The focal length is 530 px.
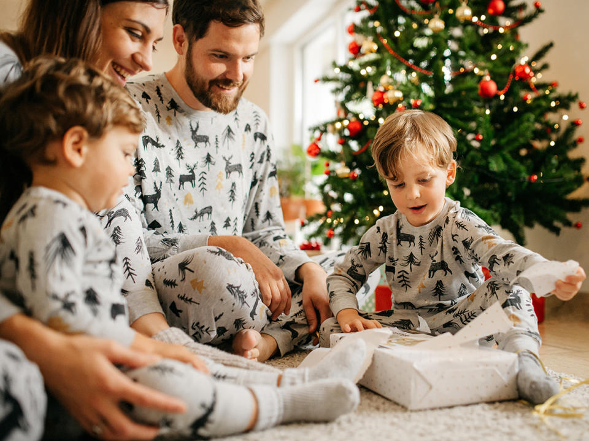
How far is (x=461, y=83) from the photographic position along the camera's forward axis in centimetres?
206

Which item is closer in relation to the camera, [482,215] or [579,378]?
[579,378]

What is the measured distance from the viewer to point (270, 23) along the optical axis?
17.4ft

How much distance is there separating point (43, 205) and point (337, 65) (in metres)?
1.82

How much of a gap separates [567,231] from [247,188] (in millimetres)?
1409

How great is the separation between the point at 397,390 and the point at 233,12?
3.58 feet

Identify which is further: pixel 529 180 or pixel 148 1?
pixel 529 180

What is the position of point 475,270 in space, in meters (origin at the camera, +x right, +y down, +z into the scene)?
(0.47, 0.13, 1.37)

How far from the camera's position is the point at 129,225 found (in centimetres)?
117

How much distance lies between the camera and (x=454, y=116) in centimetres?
201

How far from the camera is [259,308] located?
4.14 ft

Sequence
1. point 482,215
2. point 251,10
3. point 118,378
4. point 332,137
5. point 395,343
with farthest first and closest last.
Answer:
1. point 332,137
2. point 482,215
3. point 251,10
4. point 395,343
5. point 118,378

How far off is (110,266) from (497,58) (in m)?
1.81

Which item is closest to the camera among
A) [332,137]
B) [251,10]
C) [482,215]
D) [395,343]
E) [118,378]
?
[118,378]

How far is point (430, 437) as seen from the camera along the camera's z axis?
2.62 feet

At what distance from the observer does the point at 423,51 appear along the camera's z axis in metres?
2.09

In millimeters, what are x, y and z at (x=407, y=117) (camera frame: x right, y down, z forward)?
(295, -269, 1381)

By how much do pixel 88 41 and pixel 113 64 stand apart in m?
0.17

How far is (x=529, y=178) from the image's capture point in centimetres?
203

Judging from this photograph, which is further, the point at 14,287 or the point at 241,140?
the point at 241,140

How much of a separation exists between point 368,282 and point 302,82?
14.1 feet

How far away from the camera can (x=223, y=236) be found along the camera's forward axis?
54.4 inches

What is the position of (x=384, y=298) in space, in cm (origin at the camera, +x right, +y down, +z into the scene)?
(31, 27, 185)
